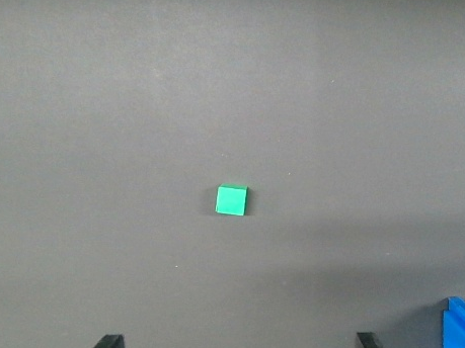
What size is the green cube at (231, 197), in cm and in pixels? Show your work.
Physical span: about 4.1 cm
Edges: (230, 214), (232, 184)
Span in the image = sqrt((232 - 230)^2 + (214 - 184)^2) = 30 px
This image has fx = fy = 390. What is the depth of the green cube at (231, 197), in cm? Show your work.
Distance from the camera = focal length * physical span / span in the image = 390 * 4.1 / 30 = 53.3 cm
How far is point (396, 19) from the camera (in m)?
0.50
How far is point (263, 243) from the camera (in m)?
0.57
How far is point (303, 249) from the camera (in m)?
0.57
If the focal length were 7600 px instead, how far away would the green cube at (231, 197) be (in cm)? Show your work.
Distance from the camera = focal length * physical span / span in the image = 7600 * 4.1 / 30 = 1038.7 cm
